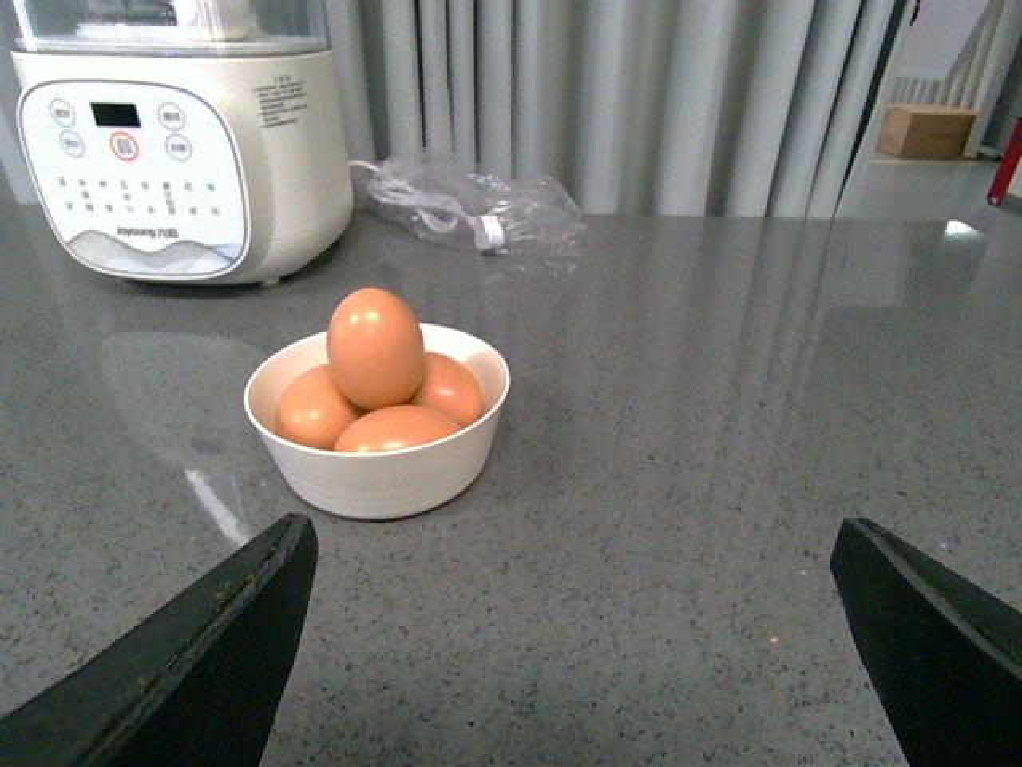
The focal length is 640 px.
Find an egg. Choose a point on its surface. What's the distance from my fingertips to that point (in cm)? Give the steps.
Where the fingertips would meet: at (561, 534), depth ~ 10.0 cm
Egg: at (374, 334), depth ~ 26.7 cm
Ahead = object depth - fingertip depth = 26.7 - 10.0 = 16.7 cm
Right of the fingertips ~ -6.6 cm
Down from the fingertips ~ -4.6 cm
Straight-line distance = sqrt(ahead**2 + right**2 + down**2) = sqrt(16.7**2 + (-6.6)**2 + (-4.6)**2) = 18.5 cm
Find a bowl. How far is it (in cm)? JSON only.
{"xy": [400, 483], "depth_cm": 25.7}
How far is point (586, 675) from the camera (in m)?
0.216
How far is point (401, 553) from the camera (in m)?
0.264
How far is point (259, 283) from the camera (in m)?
0.521
